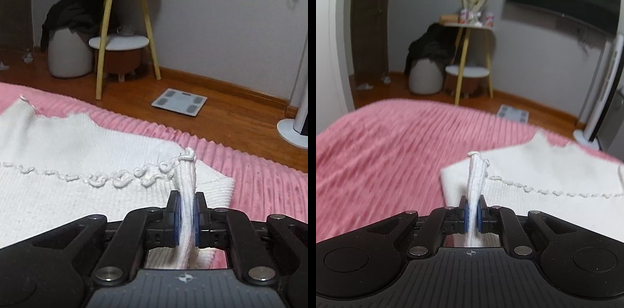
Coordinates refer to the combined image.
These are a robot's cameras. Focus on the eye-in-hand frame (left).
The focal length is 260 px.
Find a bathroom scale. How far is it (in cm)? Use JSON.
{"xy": [179, 103], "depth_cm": 151.3}
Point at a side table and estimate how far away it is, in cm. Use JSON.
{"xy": [119, 42], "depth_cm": 149.9}
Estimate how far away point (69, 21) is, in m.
1.46
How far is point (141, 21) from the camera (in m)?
1.63
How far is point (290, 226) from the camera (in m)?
0.08
